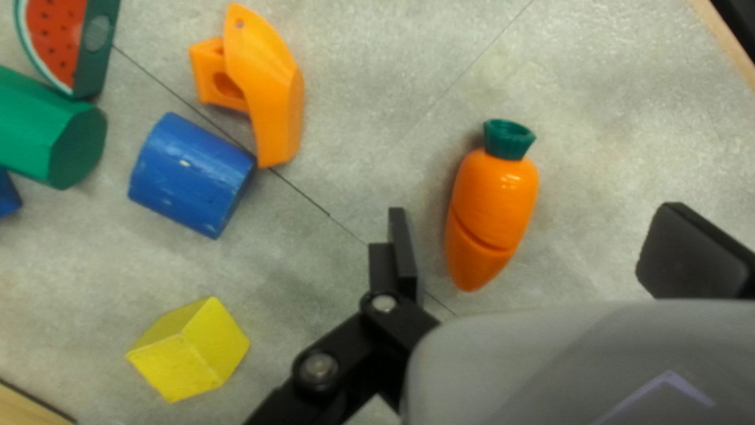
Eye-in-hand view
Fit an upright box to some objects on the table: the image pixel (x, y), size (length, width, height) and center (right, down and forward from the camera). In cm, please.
1. orange plastic clip: [251, 69]; [5.3, 3.9, 2.9]; [-4.5, -4.9, 16.8] cm
2. orange toy carrot: [494, 196]; [7.5, 3.1, 3.2]; [4.6, -0.2, 18.7] cm
3. blue block: [183, 172]; [4.1, 3.7, 3.1]; [-7.6, -1.9, 18.4] cm

